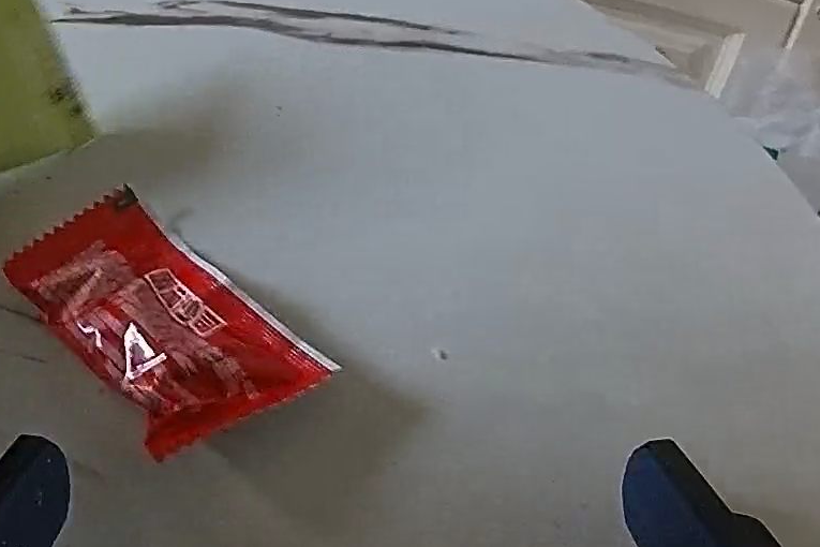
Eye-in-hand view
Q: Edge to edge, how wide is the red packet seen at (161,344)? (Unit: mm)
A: 35 mm.
